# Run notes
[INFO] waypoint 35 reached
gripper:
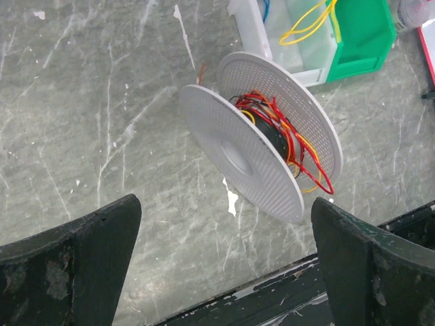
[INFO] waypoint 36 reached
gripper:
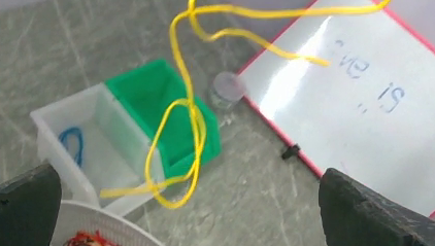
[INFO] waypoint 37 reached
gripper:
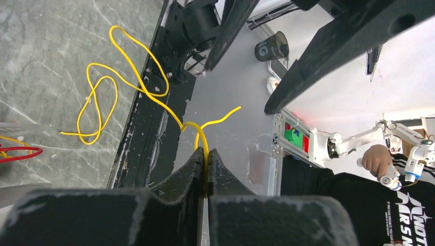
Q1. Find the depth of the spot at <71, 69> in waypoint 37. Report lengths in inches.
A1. 14.1 inches

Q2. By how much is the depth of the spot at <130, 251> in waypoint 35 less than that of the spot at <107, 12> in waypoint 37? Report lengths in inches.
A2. 10.7 inches

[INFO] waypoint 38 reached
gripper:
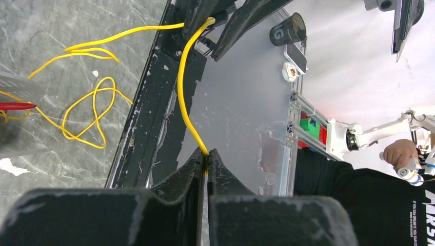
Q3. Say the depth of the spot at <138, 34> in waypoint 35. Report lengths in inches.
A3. 16.7 inches

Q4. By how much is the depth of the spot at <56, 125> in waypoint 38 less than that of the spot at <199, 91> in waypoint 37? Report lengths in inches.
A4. 8.9 inches

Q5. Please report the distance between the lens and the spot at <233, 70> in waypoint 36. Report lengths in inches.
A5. 35.8 inches

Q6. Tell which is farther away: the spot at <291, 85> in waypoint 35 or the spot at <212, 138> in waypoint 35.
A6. the spot at <212, 138> in waypoint 35

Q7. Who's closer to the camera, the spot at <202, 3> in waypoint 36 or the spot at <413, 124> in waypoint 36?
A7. the spot at <413, 124> in waypoint 36

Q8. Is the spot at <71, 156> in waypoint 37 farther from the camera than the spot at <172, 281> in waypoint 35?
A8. nope

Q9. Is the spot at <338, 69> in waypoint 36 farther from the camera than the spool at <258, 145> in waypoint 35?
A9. yep

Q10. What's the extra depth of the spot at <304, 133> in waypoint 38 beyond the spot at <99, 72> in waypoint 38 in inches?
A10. 16.5 inches

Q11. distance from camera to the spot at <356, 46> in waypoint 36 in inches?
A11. 32.1 inches

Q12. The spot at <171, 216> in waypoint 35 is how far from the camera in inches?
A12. 16.6 inches

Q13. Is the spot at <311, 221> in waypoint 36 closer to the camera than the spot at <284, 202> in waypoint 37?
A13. nope

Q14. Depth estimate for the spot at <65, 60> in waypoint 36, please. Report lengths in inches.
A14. 30.2 inches

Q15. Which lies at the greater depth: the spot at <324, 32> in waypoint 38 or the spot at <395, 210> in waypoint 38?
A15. the spot at <324, 32> in waypoint 38

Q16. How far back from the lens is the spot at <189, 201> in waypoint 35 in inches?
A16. 16.9 inches

